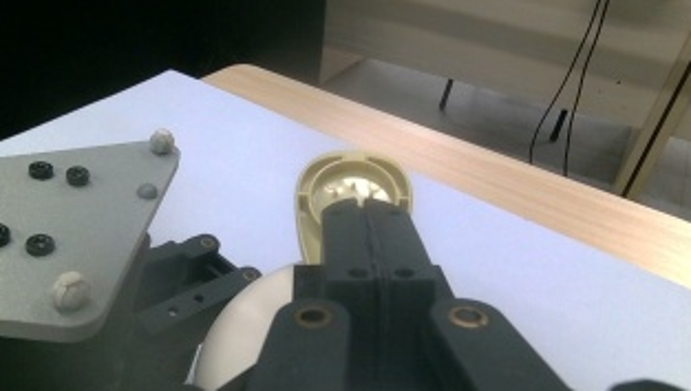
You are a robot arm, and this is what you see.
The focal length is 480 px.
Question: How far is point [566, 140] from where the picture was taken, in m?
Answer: 1.609

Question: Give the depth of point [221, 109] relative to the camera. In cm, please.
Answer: 45.4

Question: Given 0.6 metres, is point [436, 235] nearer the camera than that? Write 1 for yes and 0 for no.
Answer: 1

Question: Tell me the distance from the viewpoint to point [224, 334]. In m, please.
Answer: 0.103

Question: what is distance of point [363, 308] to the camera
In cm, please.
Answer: 8.2

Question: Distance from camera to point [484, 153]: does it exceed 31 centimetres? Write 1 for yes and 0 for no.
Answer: 1

